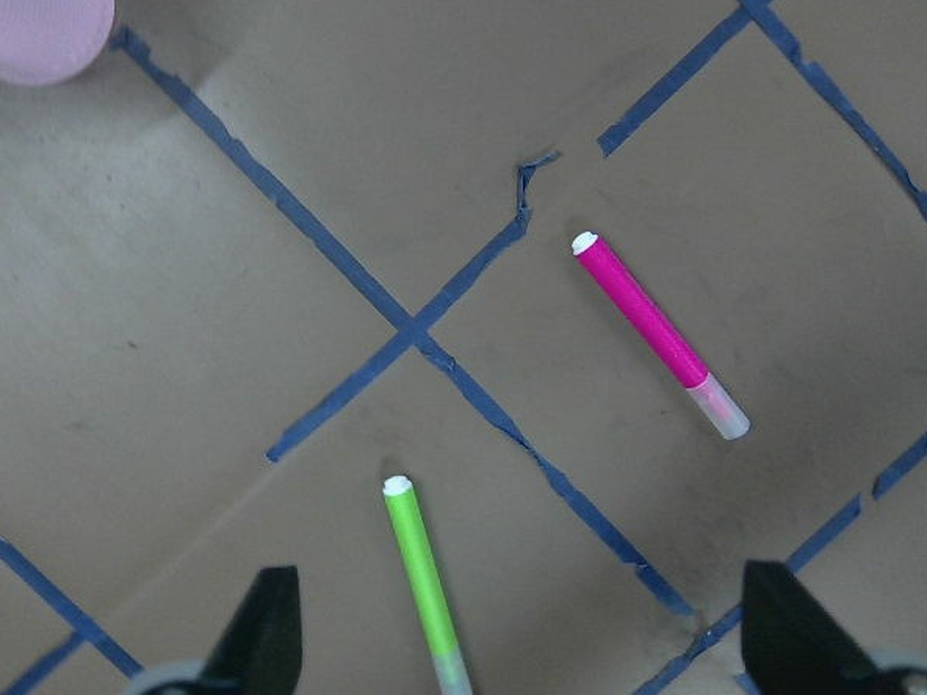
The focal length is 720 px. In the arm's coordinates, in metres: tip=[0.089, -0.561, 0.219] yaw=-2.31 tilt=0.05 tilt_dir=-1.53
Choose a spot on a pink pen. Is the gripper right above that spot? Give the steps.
Pink pen: pixel (597, 257)
Going straight down, the gripper lands at: (474, 404)
Error right in the image: about 0.062 m
Error up in the image: about 0.076 m
Image right, in the arm's axes = (cos(yaw), sin(yaw)) = (cos(-2.31), sin(-2.31)) = (-0.674, -0.739)
Image up, in the arm's axes = (-sin(yaw), cos(yaw)) = (0.739, -0.674)
Move = error right * image right + error up * image up = 0.062 * (-0.674, -0.739) + 0.076 * (0.739, -0.674) = (0.014, -0.097) m
New position = tip + move = (0.089, -0.561) + (0.014, -0.097) = (0.103, -0.658) m
Length of the move = sqrt(0.014^2 + (-0.097)^2) = 0.098 m
Lined up (within 0.02 m)? 0.098 >= 0.02, so no
